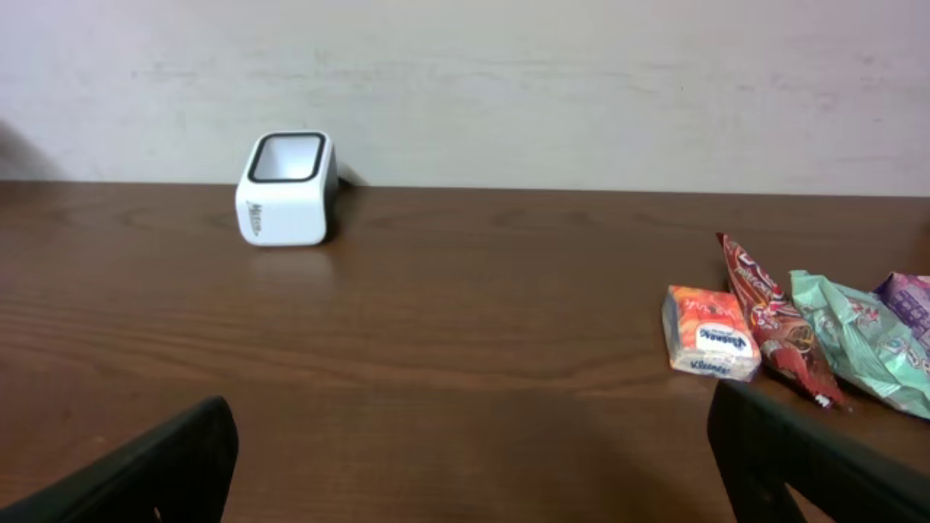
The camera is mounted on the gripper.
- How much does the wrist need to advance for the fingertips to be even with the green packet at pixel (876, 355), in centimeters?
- Around 16.8 cm to go.
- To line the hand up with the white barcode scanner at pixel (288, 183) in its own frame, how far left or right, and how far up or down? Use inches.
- Go 6.8 in left and 2.2 in down.
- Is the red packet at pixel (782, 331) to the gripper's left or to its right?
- Easy: right.
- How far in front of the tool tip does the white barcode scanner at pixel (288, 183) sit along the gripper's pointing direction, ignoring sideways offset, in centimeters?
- Still 38.4 cm.
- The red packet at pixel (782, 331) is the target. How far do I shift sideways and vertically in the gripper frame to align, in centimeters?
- The sideways and vertical offset from the gripper's axis to the red packet at pixel (782, 331) is 23.3 cm right and 11.8 cm down.
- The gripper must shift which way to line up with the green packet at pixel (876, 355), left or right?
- The answer is right.
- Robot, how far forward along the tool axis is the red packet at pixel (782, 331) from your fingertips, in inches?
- Close to 8.6 in.
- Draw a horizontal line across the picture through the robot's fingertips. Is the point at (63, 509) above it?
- No.
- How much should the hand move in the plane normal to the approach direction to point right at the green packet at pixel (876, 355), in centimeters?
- The gripper should go 25.7 cm right and 10.3 cm down.
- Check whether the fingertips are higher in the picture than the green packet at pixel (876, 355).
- No.
